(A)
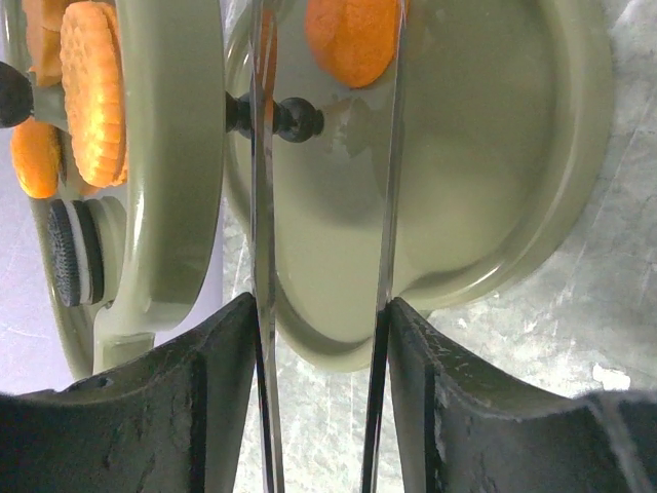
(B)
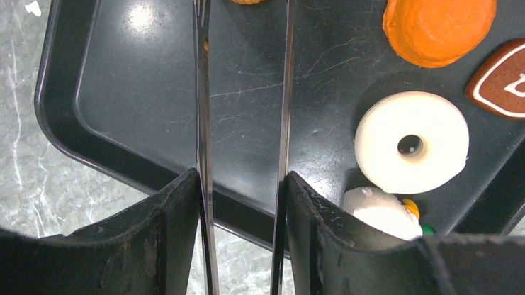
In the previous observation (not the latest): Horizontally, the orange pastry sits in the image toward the left.
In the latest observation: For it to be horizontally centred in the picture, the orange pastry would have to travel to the left.
